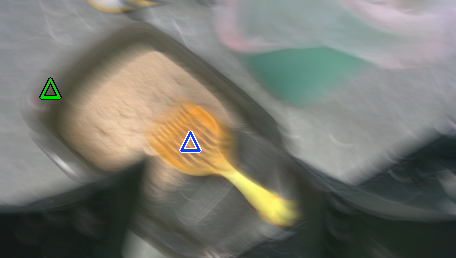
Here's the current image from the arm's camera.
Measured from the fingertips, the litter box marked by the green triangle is 11.1 inches away.
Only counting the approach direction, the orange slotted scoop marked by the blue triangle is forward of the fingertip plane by 6.3 inches.
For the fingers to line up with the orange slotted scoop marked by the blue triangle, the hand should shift 2.3 inches left.
